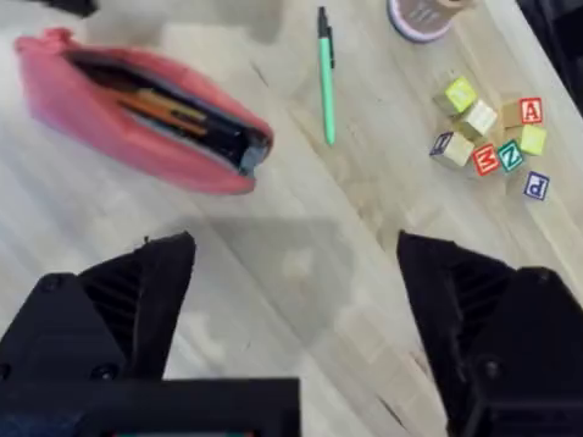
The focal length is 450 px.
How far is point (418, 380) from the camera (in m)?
0.524
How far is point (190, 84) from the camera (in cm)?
37.4
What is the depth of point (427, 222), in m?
0.520
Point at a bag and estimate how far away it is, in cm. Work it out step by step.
Location: (129, 116)
Opposite edges: (116, 159), (159, 55)
Size in pixels = √((159 - 116)² + (159 - 55)²) = 113 px
True size ≈ 10.0 cm
Depth = focal length × true size / size in pixels = 450 × 10.0 / 113 = 39.8 cm
